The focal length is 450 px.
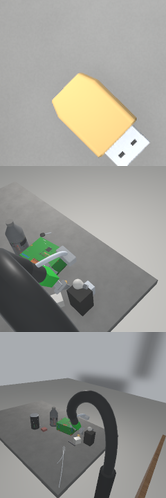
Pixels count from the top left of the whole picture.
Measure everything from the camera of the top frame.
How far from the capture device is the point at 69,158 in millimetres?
172

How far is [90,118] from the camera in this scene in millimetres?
160

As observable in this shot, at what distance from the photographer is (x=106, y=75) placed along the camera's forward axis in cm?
16.8

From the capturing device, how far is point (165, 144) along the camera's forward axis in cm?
16.5
